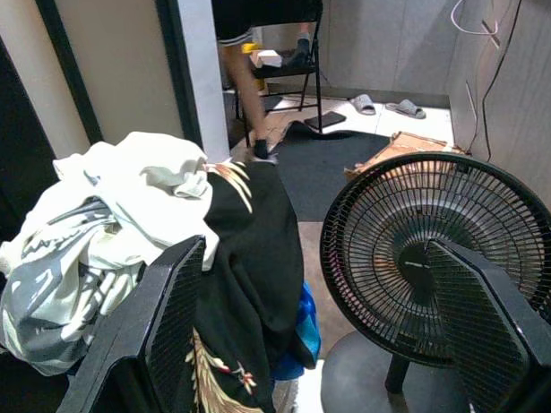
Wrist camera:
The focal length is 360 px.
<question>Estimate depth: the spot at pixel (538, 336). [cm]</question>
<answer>Estimated at 6.9 centimeters.</answer>
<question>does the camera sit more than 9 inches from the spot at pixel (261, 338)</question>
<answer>Yes</answer>
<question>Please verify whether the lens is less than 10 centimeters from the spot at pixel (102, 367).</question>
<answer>Yes</answer>
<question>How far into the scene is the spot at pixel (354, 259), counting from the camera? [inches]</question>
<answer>I'd estimate 22.7 inches.</answer>
